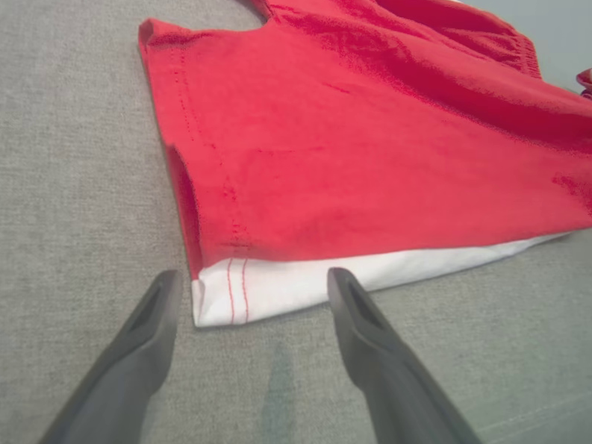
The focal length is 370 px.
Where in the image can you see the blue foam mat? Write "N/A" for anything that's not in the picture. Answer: N/A
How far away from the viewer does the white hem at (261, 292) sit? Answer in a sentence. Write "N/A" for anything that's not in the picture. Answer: I'd say 0.130 m.
